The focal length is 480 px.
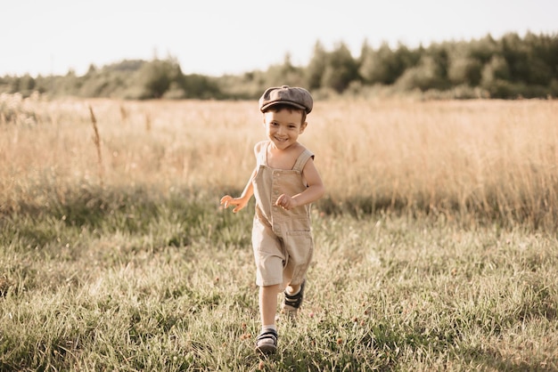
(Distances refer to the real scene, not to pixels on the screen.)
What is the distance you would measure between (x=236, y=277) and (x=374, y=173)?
2605mm

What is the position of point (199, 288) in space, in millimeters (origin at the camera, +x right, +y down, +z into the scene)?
(-517, 668, 3088)

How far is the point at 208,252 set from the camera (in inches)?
154

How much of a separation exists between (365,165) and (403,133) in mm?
897

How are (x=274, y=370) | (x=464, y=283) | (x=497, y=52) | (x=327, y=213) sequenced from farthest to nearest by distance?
(x=497, y=52) > (x=327, y=213) > (x=464, y=283) > (x=274, y=370)

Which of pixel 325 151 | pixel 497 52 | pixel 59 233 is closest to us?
pixel 59 233

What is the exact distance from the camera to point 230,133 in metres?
8.70

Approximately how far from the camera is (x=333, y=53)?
126 feet

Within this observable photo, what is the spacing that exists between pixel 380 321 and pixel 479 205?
7.94ft

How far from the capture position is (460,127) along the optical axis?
6156 millimetres

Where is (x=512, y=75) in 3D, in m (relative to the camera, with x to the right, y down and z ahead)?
(15.80, -7.49, 32.16)

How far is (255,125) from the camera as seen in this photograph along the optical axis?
32.5 feet

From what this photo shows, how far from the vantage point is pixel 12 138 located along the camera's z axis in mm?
5500

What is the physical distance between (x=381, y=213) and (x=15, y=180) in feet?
12.2

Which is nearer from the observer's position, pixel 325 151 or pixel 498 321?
pixel 498 321

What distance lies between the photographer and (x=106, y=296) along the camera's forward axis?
9.77 ft

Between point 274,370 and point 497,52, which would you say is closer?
point 274,370

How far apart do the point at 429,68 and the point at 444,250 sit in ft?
106

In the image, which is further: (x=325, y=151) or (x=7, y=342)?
(x=325, y=151)

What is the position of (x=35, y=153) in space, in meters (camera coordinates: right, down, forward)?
(-2.78, -0.37, 5.44)

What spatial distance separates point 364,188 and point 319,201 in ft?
1.75

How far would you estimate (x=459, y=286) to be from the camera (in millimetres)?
3148

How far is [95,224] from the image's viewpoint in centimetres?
450
